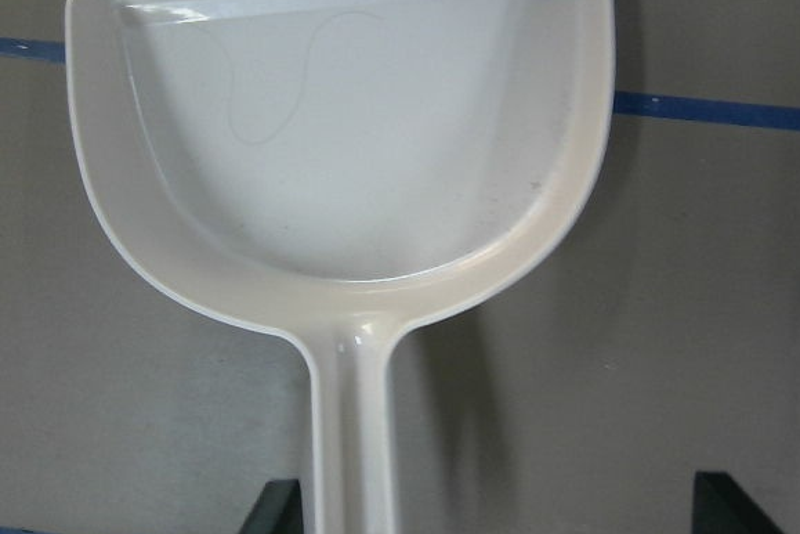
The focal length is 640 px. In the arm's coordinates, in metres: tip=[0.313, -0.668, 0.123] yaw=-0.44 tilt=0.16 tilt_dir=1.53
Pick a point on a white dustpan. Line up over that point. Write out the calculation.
White dustpan: pixel (336, 147)
Where the gripper would land: (491, 398)
Error right in the image ≈ -0.066 m
Error up in the image ≈ 0.112 m
Image right, in the arm's axes = (cos(yaw), sin(yaw)) = (cos(-0.44), sin(-0.44)) = (0.905, -0.426)
Image up, in the arm's axes = (-sin(yaw), cos(yaw)) = (0.426, 0.905)
Move = error right · image right + error up · image up = -0.066 · (0.905, -0.426) + 0.112 · (0.426, 0.905) = (-0.012, 0.129) m
New position = tip + move = (0.313, -0.668) + (-0.012, 0.129) = (0.301, -0.539) m
Length of the move = √((-0.012)² + 0.129²) = 0.130 m
Lined up to begin with (within 0.02 m)? 0.130 ≥ 0.02, so no
